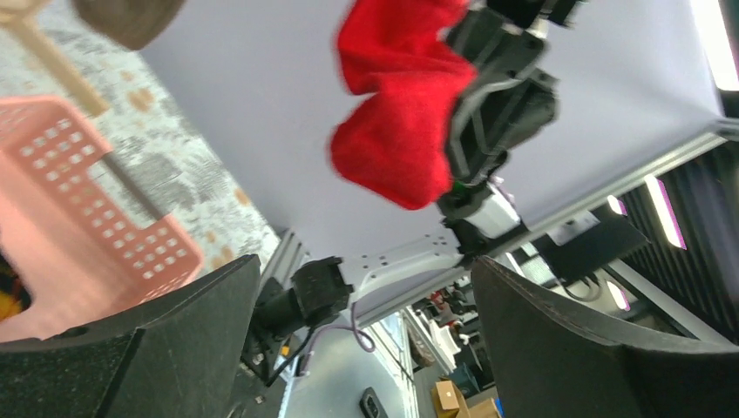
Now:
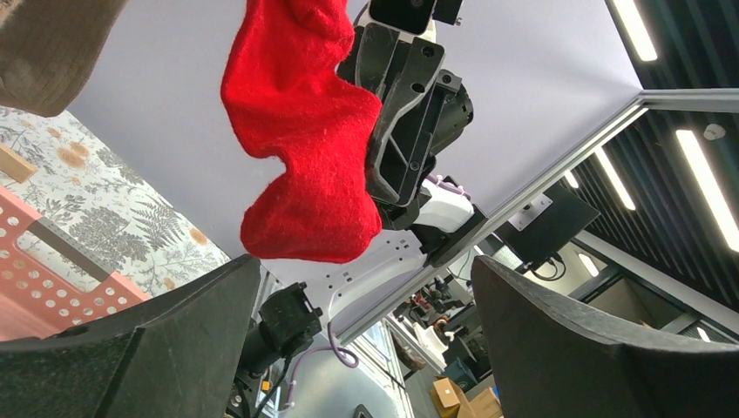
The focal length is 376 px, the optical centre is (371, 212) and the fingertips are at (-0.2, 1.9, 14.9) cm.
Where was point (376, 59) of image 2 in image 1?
[479, 40]
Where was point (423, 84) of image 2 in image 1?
[518, 71]
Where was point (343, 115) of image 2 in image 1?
[438, 70]
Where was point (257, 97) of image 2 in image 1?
[363, 46]
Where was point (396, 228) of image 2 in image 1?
[448, 219]
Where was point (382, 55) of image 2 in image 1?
[486, 37]
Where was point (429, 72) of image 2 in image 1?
[526, 61]
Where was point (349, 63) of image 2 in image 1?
[452, 38]
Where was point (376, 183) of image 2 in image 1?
[452, 148]
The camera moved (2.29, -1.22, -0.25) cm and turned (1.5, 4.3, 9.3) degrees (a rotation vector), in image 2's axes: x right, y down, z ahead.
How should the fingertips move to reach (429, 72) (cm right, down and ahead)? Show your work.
In image 1: (526, 61)
Lens distortion: small
With the camera's turn undone = (526, 61) rotated by (-1.5, -4.3, -9.3) degrees = (468, 56)
Shift in x = 468 - 429 = 39 px
Pixels from centre = 468 - 371 = 97 px
Depth = (focal length * move right - pixels from centre * move ahead) / shift = (376 * 2.29 - 97 * (-0.25)) / 39 = (861.04 - (-24.25)) / 39 = 885.29 / 39 = 22.7 cm
Right of the camera = (x - centre x) * depth / focal length = (429 - 371) * 22.7 / 376 = 3.5 cm
Down from the camera = (y - centre y) * depth / focal length = (72 - 212) * 22.7 / 376 = -8.5 cm
Offset = (right, down, depth) - fingertips = (3.5, -8.5, 22.7) - (-0.2, 1.9, 14.9) = (3.7, -10.4, 7.8) cm
Between the fingers? no
